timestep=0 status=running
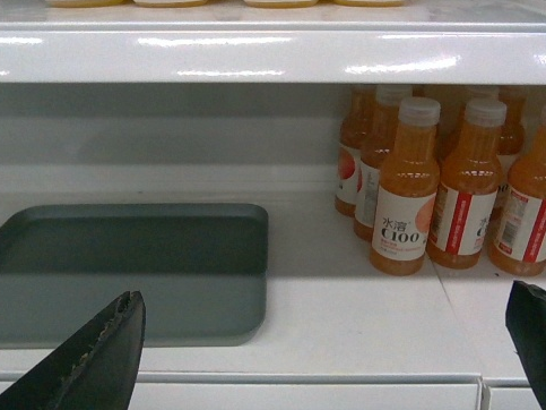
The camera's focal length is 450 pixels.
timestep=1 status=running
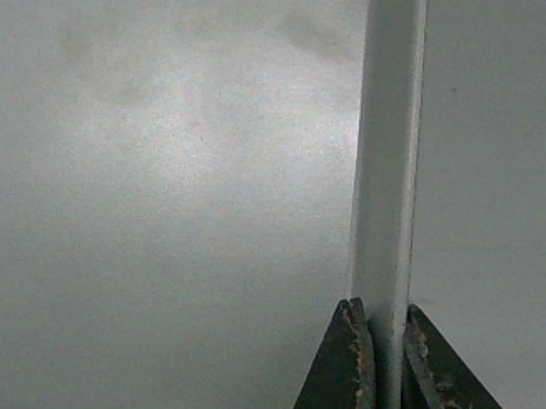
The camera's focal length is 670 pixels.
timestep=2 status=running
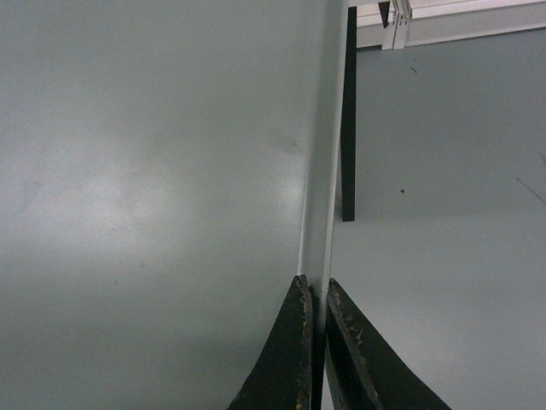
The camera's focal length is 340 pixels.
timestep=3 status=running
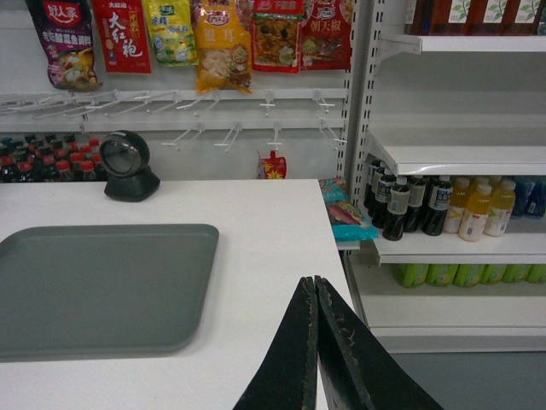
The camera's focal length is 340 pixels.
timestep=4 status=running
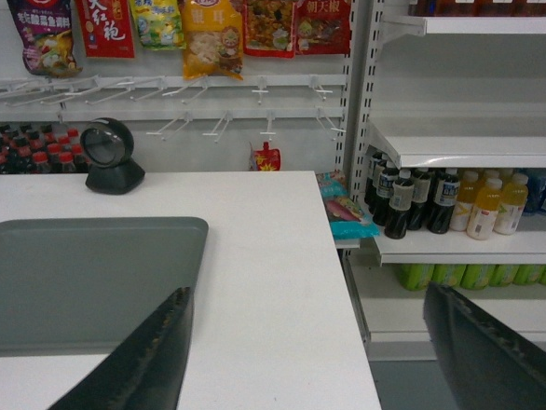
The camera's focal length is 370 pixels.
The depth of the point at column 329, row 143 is 48.7 inches.
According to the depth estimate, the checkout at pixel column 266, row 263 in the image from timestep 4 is 20.6 inches from the camera.
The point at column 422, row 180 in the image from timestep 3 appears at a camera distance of 41.5 inches.
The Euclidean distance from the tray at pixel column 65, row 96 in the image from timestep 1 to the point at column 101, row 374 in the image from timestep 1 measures 2.0 inches.
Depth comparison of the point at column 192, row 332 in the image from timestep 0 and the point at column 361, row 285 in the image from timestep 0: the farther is the point at column 361, row 285 in the image from timestep 0.
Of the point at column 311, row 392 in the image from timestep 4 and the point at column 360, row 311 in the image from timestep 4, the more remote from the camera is the point at column 360, row 311 in the image from timestep 4.
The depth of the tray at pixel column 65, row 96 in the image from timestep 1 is 4.9 inches.
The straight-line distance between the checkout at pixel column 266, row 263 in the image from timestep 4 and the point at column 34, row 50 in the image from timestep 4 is 37.6 inches.
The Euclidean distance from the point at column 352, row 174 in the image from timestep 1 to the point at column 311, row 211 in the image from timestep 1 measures 0.4 inches.
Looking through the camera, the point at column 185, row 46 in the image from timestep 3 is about 38.9 inches away.
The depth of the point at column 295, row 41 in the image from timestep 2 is 5.1 inches.
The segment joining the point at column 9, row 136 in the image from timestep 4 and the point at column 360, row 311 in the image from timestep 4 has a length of 46.2 inches.
